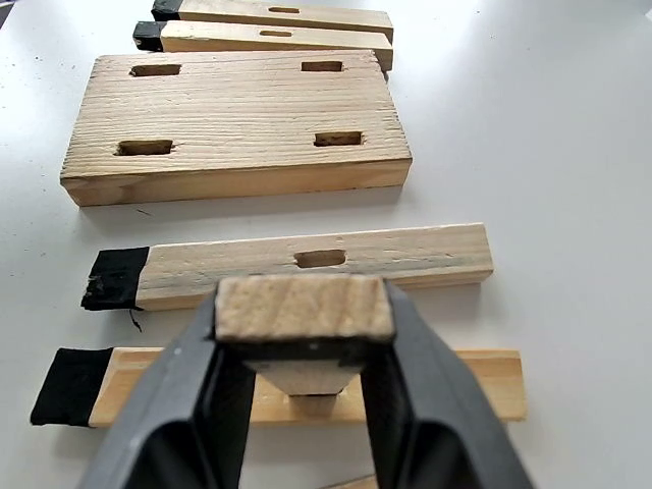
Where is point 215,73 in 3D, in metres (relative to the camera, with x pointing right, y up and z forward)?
(-0.078, 0.148, 0.243)

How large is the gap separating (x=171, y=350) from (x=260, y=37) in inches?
12.31

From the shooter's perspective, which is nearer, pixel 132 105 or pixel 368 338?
pixel 368 338

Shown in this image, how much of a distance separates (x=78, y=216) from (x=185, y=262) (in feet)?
0.32

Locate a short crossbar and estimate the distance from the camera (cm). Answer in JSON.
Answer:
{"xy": [304, 306], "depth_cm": 6.5}

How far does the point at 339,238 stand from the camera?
0.18 metres

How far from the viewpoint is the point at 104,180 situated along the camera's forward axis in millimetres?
193

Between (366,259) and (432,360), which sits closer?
(432,360)

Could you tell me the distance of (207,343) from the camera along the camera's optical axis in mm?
66

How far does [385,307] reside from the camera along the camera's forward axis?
0.07 meters

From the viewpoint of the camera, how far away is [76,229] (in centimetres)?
20.3

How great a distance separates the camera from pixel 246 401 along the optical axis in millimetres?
80

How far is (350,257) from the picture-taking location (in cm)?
17.1

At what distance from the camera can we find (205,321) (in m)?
0.07

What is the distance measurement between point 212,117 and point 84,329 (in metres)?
0.16

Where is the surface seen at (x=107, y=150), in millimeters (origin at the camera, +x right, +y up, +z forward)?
(-134, 73, 200)

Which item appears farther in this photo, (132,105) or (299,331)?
(132,105)

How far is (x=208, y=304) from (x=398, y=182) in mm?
187
